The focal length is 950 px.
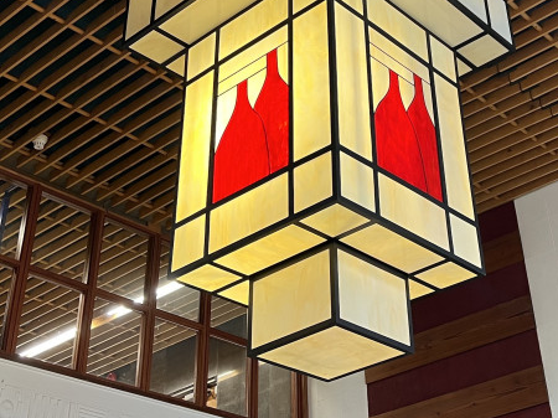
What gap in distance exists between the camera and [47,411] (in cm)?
501

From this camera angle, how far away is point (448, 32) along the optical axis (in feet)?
10.8

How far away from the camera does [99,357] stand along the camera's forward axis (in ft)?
18.0

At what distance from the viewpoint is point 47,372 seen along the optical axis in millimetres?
5073

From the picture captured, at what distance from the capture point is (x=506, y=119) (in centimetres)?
510

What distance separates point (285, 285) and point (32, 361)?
2626 millimetres

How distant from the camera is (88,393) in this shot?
519 cm

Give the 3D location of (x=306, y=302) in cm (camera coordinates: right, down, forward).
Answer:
(8, 26, 278)

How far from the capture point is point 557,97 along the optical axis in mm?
4952

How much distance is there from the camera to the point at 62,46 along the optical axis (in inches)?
179

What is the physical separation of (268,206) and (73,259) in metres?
3.53

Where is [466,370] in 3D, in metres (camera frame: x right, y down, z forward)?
(1.11, 0.94, 5.63)

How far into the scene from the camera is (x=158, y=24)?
327 centimetres

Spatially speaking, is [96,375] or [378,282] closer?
[378,282]

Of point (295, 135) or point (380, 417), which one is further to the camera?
point (380, 417)

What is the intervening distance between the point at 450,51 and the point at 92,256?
3054 mm

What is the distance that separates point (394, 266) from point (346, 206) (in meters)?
0.42

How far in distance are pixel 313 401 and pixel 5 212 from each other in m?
2.32

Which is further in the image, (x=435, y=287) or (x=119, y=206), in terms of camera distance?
(x=119, y=206)

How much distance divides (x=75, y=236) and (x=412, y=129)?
11.3ft

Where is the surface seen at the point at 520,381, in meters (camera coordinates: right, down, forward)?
(1.35, 0.96, 5.34)
